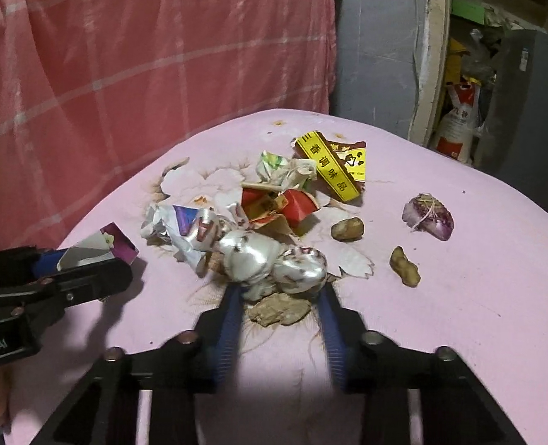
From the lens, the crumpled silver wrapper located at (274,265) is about 10.6 centimeters away.
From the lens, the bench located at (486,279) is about 12.2 centimeters away.
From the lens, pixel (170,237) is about 12.8 centimeters away.
